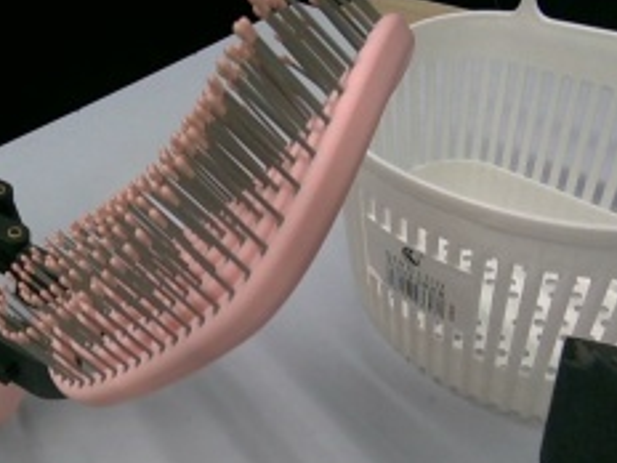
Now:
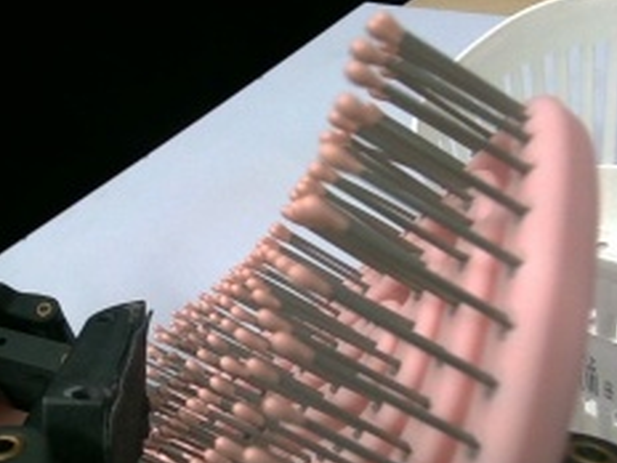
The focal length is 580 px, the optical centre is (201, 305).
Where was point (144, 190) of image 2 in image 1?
[77, 141]
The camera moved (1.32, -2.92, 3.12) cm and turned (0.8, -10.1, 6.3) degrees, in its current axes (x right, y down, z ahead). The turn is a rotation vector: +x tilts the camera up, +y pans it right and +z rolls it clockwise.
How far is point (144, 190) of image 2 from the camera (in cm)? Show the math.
In image 1: (77, 141)
Lens distortion: small
Without the rotation = (77, 141) rotated by (-0.8, 10.1, -6.3) degrees = (165, 162)
Disparity in y = 162 - 190 = -28 px
Pixels from centre = 162 - 305 = -143 px
Depth = (focal length × move down - pixels from centre × move ahead) / disparity = (580 × (-2.92) - (-143) × 3.12) / (-28) = (-1693.6 - (-446.16)) / (-28) = -1247.44 / (-28) = 44.6 cm
